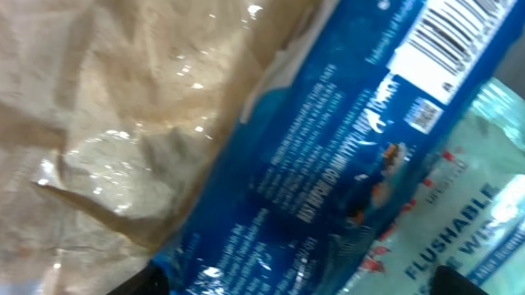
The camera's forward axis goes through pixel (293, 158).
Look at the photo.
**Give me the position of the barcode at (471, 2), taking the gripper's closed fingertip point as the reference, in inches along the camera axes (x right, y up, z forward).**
(1.5, 2.6, -0.8)

